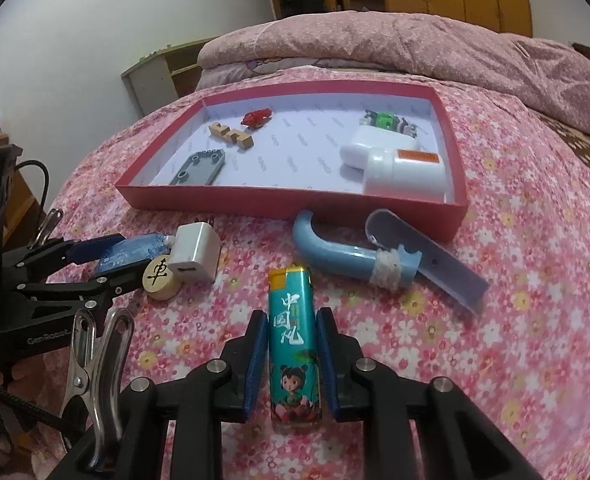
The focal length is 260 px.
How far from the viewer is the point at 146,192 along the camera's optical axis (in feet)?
0.607

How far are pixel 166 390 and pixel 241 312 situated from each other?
0.235ft

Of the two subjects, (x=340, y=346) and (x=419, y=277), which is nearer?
(x=340, y=346)

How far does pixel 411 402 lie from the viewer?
6.1 centimetres

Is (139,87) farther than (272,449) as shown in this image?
Yes

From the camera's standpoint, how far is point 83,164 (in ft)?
1.119

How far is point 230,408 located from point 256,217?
129 mm

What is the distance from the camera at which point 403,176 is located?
4.69 inches

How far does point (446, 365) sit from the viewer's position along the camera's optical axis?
0.312 feet

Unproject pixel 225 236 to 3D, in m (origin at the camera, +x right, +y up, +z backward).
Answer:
(-0.048, 0.003, -0.171)

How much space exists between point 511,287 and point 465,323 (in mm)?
40

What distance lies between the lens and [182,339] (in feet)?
0.432

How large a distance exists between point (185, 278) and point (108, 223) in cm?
15.5

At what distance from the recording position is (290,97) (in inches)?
10.20

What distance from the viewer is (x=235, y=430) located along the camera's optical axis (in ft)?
0.316

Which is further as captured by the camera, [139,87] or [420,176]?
[139,87]

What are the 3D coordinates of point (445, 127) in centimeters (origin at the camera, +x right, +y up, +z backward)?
(11.7, 8.9, -16.1)

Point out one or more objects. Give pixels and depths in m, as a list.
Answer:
- flat blade (450, 272): 0.112 m
- dispenser (132, 251): 0.169 m
- white bottle (404, 172): 0.119 m
- teal lighter (292, 347): 0.106 m
